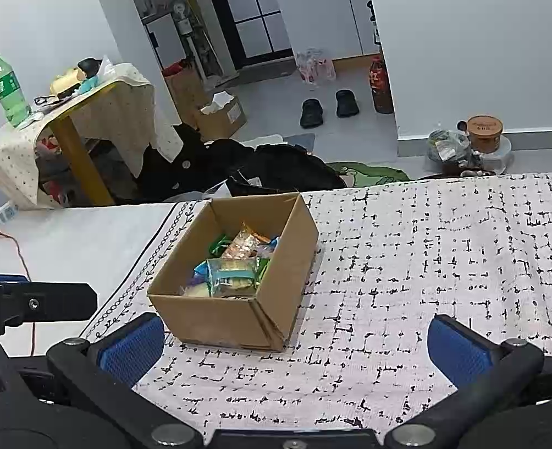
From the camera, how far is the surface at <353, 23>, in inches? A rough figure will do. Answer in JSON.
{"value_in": 96}
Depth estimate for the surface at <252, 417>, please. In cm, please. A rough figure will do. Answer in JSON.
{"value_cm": 38}
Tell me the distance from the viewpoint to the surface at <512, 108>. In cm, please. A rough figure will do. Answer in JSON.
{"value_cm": 134}
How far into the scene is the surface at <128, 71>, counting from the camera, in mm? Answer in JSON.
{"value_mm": 1070}
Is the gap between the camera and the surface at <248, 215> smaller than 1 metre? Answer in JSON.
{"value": true}
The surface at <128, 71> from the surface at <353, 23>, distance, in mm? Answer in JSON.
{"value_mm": 1883}
